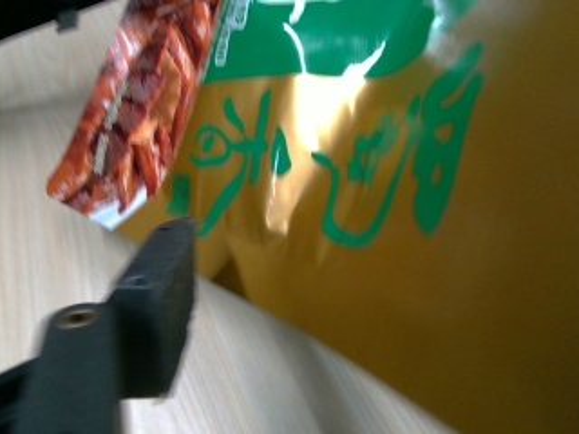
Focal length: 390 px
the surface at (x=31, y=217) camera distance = 0.218 m.
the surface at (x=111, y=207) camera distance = 0.182 m.
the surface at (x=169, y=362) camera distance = 0.077 m.
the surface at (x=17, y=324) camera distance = 0.175 m.
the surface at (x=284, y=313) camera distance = 0.162 m.
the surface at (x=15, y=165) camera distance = 0.251 m.
